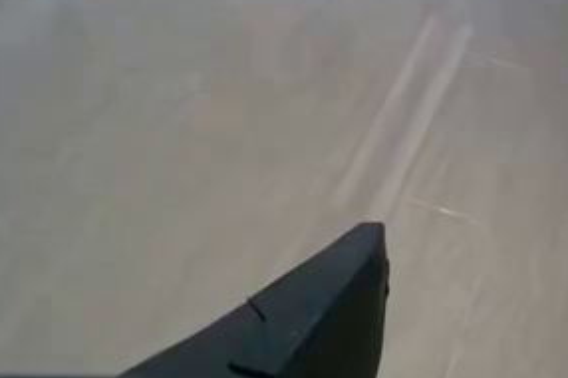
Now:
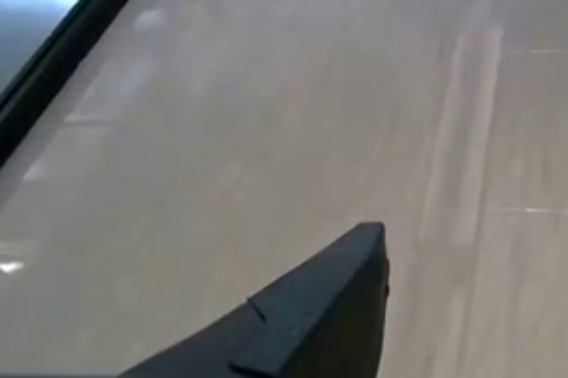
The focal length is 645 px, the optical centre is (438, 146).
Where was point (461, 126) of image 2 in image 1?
[424, 113]
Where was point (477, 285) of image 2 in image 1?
[397, 272]
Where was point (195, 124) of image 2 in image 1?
[155, 27]
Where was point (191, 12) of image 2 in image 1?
out of view
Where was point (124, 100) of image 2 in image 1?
out of view
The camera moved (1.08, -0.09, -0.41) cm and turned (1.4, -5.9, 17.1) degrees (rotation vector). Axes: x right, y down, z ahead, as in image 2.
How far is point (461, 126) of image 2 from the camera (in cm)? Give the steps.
Same point in image 1: (424, 113)
Lens distortion: small
Corrected for the turn = (424, 113) rotated by (-1.4, 5.9, -17.1) degrees = (483, 124)
Shift in x = 483 - 461 = 22 px
Pixels from centre = 483 - 438 = 45 px
Depth = (focal length · move right - pixels from centre · move ahead) / shift = (645 · 1.08 - 45 · (-0.41)) / 22 = (696.6 - (-18.45)) / 22 = 715.05 / 22 = 32.5 cm
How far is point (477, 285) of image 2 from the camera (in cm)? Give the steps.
Same point in image 1: (397, 272)
Lens distortion: small
Corrected for the turn = (397, 272) rotated by (-1.4, 5.9, -17.1) degrees = (504, 285)
Shift in x = 504 - 477 = 27 px
Pixels from centre = 504 - 438 = 66 px
Depth = (focal length · move right - pixels from centre · move ahead) / shift = (645 · 1.08 - 66 · (-0.41)) / 27 = (696.6 - (-27.06)) / 27 = 723.66 / 27 = 26.8 cm
